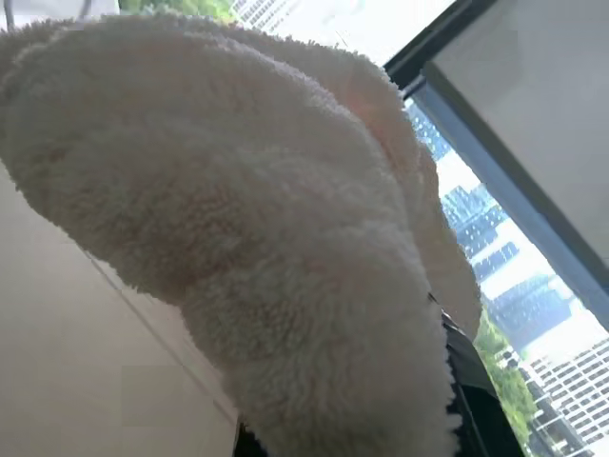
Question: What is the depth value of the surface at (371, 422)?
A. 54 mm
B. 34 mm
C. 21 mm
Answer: A

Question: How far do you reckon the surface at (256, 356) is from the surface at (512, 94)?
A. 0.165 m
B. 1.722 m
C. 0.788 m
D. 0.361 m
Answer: C

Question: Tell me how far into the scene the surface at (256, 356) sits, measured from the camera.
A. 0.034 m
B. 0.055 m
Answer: B

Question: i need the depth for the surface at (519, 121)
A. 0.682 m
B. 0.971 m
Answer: A

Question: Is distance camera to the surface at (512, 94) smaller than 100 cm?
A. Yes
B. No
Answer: A

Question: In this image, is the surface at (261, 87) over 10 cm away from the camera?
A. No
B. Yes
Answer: A

